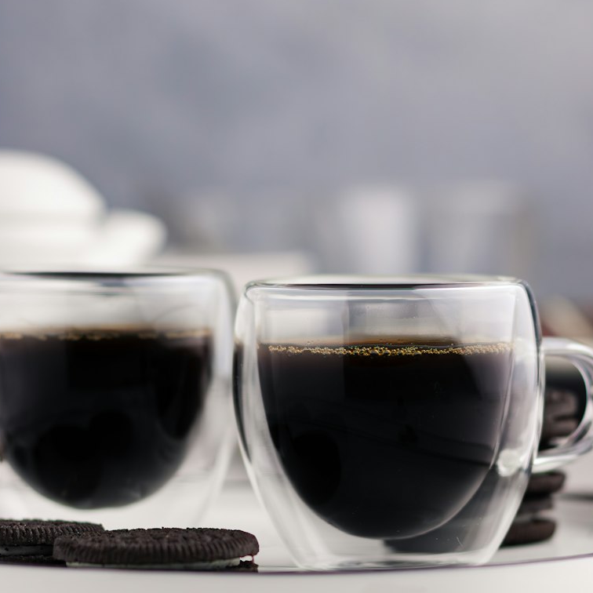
- What's the distance between the chocolate sandwich cookie seen at x=158, y=549 and the glass coffee cup seen at x=399, y=412? A rough figure will do.
- 7 cm
- Calculate the distance from pixel x=477, y=516 to pixel x=552, y=444. A rough figure will do.
- 5 cm
- Give me the depth of the glass coffee cup seen at x=399, y=412. A rough figure will do.
- 43 cm
- How far is the chocolate sandwich cookie seen at x=158, y=549 from me, looking through this camera? A rough figure will do.
- 40 cm
- Tell me how far it is between pixel x=125, y=401 and pixel x=503, y=322. A rough figure will do.
- 10 cm
